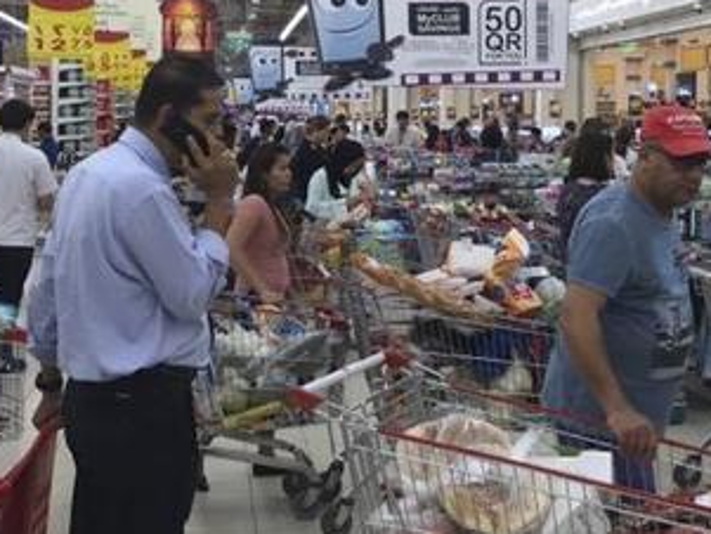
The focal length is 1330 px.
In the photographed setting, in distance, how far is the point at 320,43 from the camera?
1206cm

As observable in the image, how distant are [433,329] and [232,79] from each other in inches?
1503

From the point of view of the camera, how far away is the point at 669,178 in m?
3.44

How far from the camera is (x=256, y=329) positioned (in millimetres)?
5732

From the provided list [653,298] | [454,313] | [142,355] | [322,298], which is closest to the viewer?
[142,355]

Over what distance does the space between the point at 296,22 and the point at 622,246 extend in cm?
3991

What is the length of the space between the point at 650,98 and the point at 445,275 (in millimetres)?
15464

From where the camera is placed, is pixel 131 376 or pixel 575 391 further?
pixel 575 391

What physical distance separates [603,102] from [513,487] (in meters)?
22.7

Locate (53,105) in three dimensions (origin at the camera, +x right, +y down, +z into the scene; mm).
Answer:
(-3076, -1662, 13836)

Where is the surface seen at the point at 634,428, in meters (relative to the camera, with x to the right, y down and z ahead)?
(0.69, 0.40, 3.30)

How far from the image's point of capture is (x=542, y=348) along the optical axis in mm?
5596

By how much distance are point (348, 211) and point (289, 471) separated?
4.17 m

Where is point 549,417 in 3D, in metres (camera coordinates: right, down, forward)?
(0.51, 0.40, 3.52)

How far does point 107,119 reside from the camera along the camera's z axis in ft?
50.6

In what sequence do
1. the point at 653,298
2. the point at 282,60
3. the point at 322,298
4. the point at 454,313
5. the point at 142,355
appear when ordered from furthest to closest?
the point at 282,60
the point at 322,298
the point at 454,313
the point at 653,298
the point at 142,355

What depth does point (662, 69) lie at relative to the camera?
2175cm

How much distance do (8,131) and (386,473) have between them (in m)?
5.68

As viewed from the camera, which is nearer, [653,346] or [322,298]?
[653,346]

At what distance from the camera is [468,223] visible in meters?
8.94

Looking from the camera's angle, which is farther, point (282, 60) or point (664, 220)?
point (282, 60)

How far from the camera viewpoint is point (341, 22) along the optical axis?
39.1 feet

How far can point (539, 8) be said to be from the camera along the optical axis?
40.6 feet
